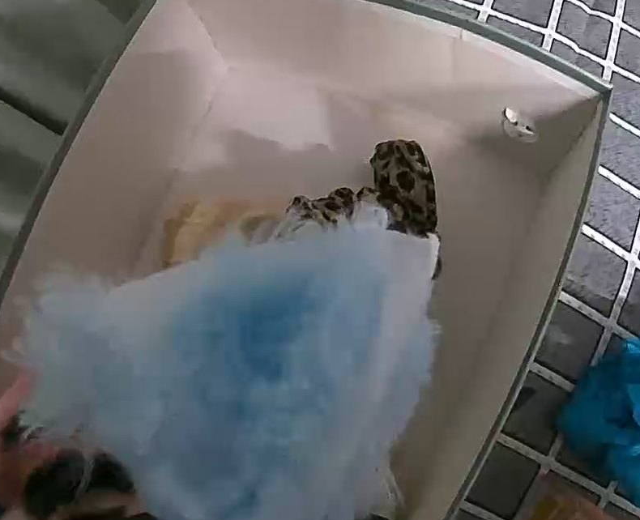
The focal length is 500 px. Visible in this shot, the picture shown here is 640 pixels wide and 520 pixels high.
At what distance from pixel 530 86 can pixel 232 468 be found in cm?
18.1

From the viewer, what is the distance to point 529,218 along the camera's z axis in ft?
0.797

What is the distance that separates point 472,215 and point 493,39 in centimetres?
10.0

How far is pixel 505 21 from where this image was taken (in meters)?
0.271

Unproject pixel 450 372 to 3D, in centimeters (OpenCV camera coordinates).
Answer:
(6.4, 5.3, 23.3)

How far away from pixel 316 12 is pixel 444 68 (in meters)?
0.060

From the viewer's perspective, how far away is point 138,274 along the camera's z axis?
0.273 metres

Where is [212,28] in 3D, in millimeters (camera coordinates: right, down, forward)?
(-53, -127, 246)

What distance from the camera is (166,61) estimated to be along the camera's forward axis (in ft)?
0.764

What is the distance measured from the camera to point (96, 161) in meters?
0.214

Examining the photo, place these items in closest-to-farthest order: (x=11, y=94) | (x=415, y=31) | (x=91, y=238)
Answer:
(x=415, y=31)
(x=91, y=238)
(x=11, y=94)

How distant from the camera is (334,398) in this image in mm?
86

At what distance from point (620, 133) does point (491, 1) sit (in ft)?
0.366

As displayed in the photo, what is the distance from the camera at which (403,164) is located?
0.701 feet

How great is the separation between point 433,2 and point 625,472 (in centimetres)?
27.8

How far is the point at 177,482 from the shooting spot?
83mm

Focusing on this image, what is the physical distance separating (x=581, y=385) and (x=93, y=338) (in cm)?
22.0

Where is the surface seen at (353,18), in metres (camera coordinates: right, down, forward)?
(0.017, -0.105, 0.198)

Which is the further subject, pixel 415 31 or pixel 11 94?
pixel 11 94

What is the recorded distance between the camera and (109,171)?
0.226m

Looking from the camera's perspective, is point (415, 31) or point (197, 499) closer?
point (197, 499)

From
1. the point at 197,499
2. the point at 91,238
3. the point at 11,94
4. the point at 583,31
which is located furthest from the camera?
the point at 11,94

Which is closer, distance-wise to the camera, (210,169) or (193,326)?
(193,326)
